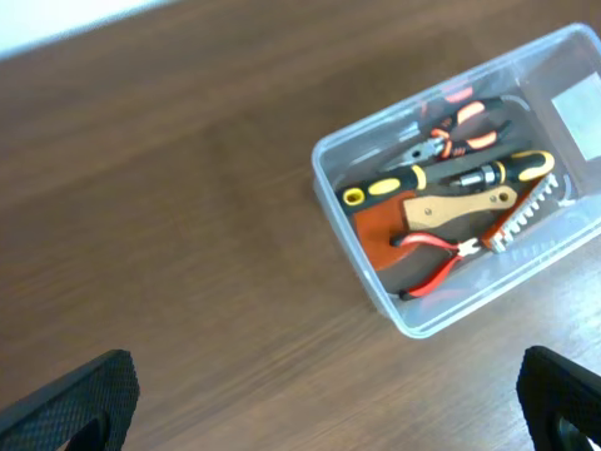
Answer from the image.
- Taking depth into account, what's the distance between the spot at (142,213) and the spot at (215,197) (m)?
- about 0.075 metres
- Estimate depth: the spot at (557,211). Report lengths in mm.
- about 455 millimetres
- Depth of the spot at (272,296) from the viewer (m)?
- about 0.420 metres
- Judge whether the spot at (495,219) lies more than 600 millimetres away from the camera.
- nope
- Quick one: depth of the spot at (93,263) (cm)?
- about 41.3 centimetres
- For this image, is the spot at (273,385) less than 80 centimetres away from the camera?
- yep
